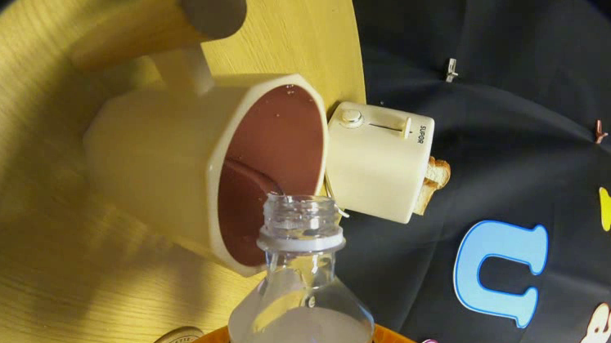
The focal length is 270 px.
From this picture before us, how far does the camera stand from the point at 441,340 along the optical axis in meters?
0.440

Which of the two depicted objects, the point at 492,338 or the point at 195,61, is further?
the point at 492,338

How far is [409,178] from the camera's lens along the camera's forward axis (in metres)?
0.345

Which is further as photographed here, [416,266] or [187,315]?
[416,266]

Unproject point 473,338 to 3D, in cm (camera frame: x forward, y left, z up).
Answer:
(41.8, -40.8, -43.1)

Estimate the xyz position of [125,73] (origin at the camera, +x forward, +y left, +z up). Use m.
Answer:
(0.119, 0.101, 0.071)

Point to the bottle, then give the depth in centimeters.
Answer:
(299, 333), 7.7 centimeters

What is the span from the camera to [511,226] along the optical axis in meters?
0.558

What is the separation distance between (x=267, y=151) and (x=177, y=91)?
65 mm

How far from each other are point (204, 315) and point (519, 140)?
101.9 cm

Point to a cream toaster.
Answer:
(377, 162)

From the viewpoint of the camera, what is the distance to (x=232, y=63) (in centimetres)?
20.8

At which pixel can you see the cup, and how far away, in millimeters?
(160, 153), 69 millimeters

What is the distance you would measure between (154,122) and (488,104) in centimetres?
106.3

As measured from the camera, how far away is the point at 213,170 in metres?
0.062

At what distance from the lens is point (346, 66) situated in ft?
1.468

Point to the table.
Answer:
[21,235]

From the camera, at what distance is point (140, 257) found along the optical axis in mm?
150

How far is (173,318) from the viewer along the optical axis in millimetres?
175

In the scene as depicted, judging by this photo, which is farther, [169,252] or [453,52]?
[453,52]

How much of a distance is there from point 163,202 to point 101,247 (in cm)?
10.1
